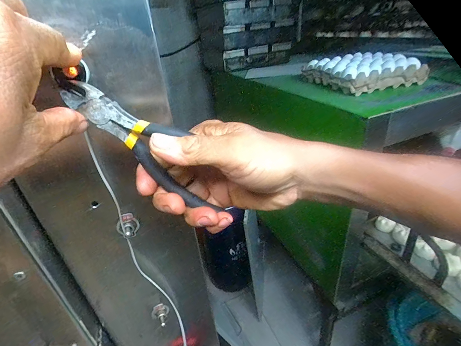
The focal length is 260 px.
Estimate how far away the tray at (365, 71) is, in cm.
87.9
